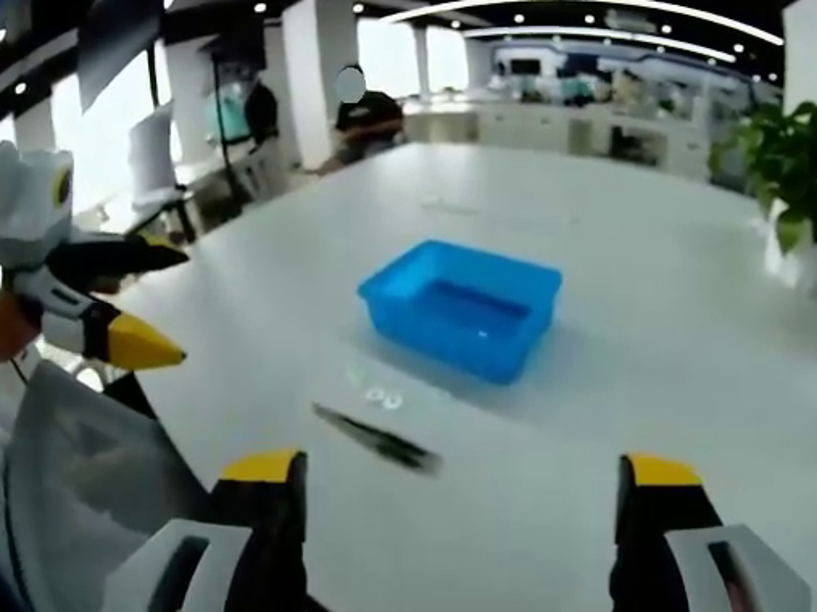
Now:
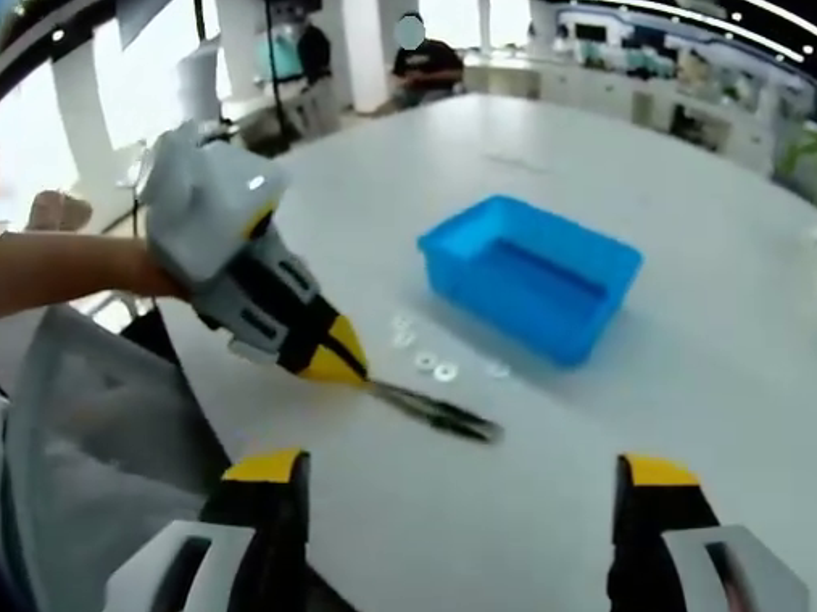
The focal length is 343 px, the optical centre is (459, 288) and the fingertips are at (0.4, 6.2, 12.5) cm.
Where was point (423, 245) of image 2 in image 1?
[363, 293]
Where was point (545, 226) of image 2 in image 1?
[473, 262]
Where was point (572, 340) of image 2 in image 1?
[505, 360]
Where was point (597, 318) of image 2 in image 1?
[524, 337]
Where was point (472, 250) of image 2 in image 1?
[410, 292]
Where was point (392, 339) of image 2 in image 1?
[343, 378]
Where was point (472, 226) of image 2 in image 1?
[408, 271]
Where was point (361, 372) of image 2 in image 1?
[316, 409]
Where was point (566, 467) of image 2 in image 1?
[513, 474]
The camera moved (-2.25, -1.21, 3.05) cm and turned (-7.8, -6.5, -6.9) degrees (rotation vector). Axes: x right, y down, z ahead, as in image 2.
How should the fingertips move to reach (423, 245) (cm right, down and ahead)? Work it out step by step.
Match in image 1: (363, 293)
Lens distortion: too large to triangulate
Depth: about 29.5 cm
Right of the camera = (x - centre x) * depth / focal length = (423 - 459) * 29.5 / 343 = -3.1 cm
Down from the camera = (y - centre y) * depth / focal length = (245 - 288) * 29.5 / 343 = -3.7 cm
Offset = (right, down, depth) - fingertips = (-3.1, -3.7, 29.5) - (0.4, 6.2, 12.5) = (-3.5, -9.9, 17.0) cm
Between the fingers? no
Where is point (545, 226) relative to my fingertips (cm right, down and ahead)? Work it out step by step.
Match in image 1: (473, 262)
Lens distortion: too large to triangulate
Depth: about 33.9 cm
Right of the camera: about 8.7 cm
Down from the camera: about -6.3 cm
Offset = (right, down, depth) - fingertips = (8.7, -6.3, 33.9) - (0.4, 6.2, 12.5) = (8.3, -12.5, 21.4) cm
Between the fingers? no
